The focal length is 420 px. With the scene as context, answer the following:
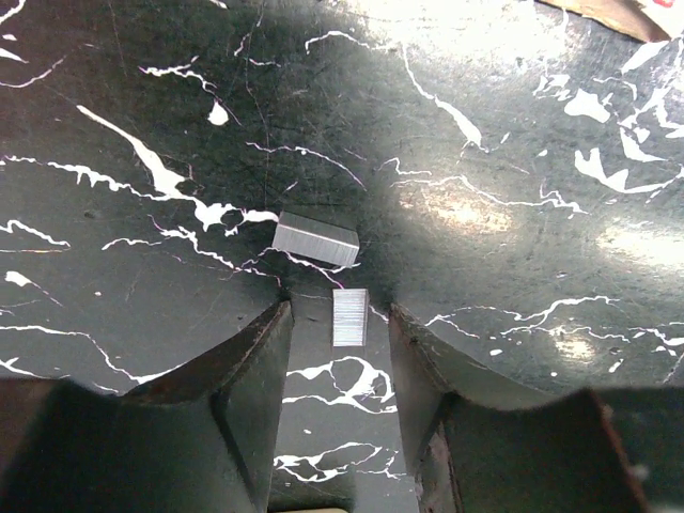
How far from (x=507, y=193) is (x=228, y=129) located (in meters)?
0.091

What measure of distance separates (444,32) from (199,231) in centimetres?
9.5

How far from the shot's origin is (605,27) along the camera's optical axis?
116 millimetres

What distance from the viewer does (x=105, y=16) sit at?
109mm

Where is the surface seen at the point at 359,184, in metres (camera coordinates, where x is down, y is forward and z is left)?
(-0.024, 0.132, -0.005)

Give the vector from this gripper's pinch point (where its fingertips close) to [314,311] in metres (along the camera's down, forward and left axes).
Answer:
(-0.001, 0.003, 0.009)

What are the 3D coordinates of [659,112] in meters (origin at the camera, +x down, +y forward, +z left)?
(-0.046, 0.128, -0.098)

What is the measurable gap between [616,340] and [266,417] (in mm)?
143

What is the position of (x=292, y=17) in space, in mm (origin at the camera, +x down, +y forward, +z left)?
(-65, 111, 14)

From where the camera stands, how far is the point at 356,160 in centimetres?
12.9

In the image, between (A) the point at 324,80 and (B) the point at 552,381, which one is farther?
(B) the point at 552,381

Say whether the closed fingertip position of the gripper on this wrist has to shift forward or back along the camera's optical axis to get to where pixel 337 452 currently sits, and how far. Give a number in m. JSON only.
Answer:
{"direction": "forward", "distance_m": 0.036}

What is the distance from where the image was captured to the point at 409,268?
0.482 ft

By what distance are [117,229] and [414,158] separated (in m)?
0.098

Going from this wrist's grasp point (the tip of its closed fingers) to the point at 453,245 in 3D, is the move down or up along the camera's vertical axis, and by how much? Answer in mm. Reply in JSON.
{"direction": "up", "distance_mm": 24}

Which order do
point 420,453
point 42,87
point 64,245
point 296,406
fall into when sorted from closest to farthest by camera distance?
point 420,453 → point 42,87 → point 64,245 → point 296,406

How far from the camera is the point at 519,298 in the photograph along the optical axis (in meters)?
0.155

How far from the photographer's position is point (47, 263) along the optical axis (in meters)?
0.138

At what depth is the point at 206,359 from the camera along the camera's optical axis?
0.092 m

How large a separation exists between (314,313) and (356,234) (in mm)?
35

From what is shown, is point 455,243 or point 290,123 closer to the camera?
point 290,123

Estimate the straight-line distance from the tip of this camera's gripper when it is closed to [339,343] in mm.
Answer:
16

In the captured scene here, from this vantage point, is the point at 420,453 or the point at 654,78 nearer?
the point at 420,453

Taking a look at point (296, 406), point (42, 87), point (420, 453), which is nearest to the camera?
point (420, 453)

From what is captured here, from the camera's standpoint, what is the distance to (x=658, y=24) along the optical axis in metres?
0.108

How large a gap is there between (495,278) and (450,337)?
2.9 centimetres

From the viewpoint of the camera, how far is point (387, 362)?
16.5 centimetres
